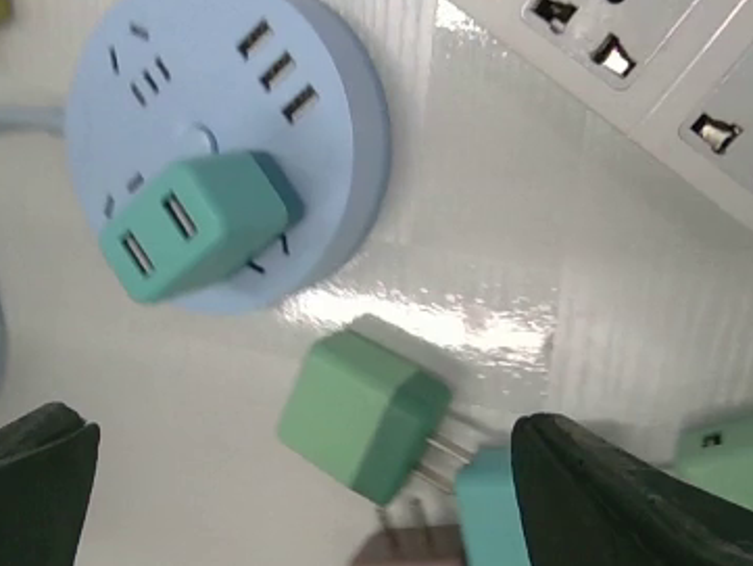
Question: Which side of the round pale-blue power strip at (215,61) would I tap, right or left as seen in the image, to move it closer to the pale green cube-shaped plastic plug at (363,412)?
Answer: Left.

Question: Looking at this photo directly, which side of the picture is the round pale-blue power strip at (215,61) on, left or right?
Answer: Left.

